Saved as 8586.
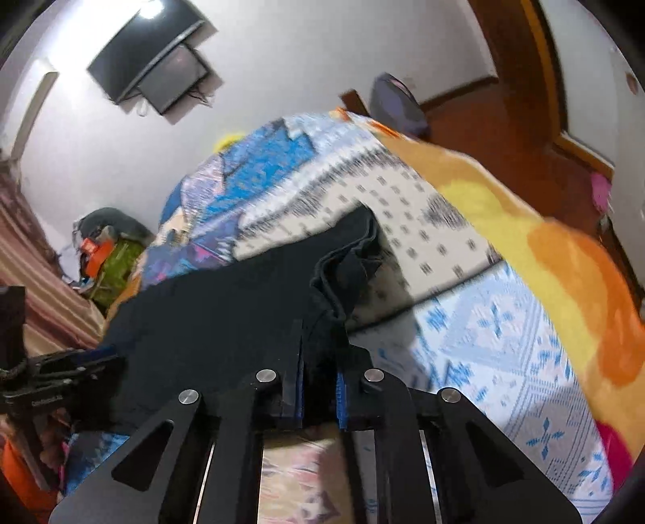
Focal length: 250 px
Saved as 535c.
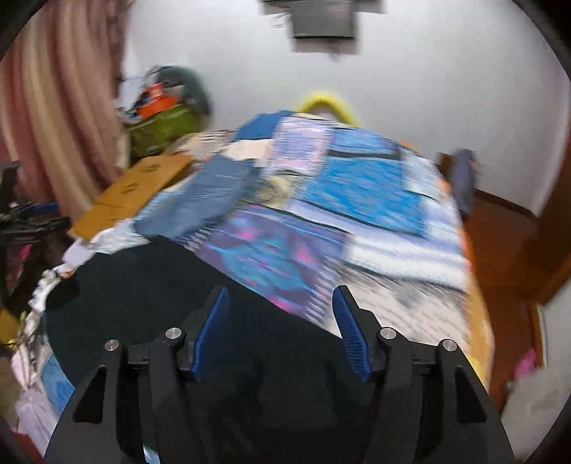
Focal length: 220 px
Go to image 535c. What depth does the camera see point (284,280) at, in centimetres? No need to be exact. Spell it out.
twenty-nine centimetres
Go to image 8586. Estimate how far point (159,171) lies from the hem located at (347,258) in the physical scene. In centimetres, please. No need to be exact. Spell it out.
one hundred seventy-three centimetres
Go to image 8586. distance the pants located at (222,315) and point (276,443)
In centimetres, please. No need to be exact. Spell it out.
eleven centimetres
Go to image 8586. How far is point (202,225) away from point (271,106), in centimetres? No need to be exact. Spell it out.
one hundred twenty-three centimetres
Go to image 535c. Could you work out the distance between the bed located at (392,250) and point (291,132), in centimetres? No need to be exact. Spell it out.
forty-nine centimetres
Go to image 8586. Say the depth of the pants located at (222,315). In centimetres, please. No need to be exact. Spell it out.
nineteen centimetres
